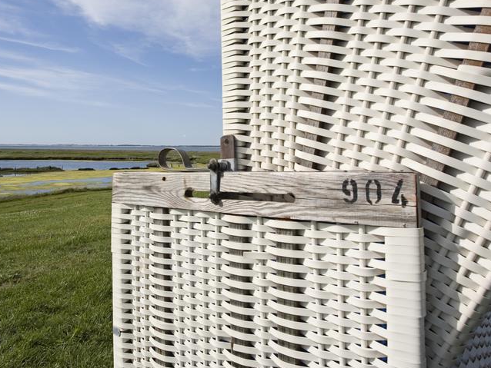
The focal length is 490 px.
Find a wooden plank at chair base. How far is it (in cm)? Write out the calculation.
Pixel: (283, 195)
Edge pixels: (112, 185), (418, 200)
Apparent size = √((418 − 112)² + (200 − 185)²) = 306 px
Actual size ≈ 52.0 cm
Depth = focal length × actual size / apparent size = 490 × 52.0 / 306 = 83.3 cm
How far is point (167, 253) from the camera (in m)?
1.022
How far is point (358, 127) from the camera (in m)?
0.822
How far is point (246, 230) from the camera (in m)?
0.896
